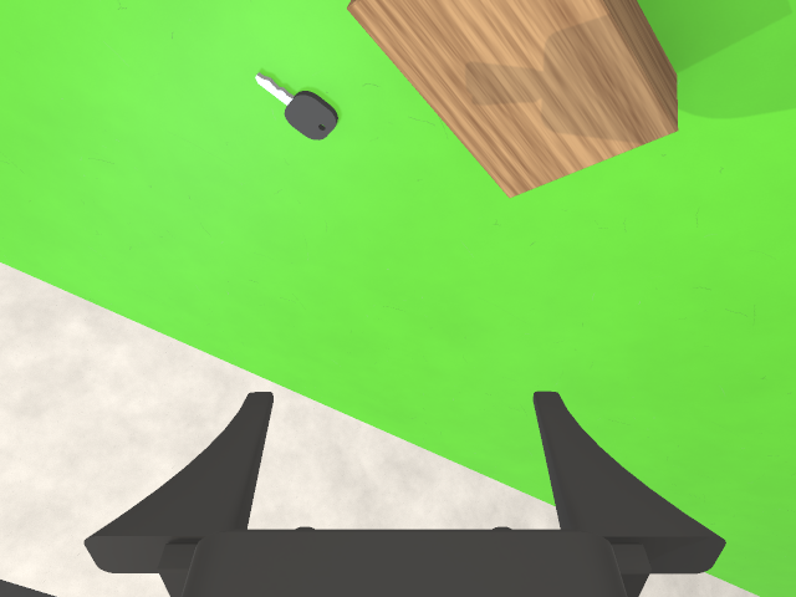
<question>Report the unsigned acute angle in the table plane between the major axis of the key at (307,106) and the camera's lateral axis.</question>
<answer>38°</answer>
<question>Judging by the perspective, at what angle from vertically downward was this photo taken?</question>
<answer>57°</answer>
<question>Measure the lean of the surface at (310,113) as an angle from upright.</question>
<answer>90°</answer>
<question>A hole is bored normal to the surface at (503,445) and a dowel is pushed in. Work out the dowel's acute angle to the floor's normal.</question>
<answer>0°</answer>
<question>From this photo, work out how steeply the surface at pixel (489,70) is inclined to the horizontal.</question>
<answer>0°</answer>
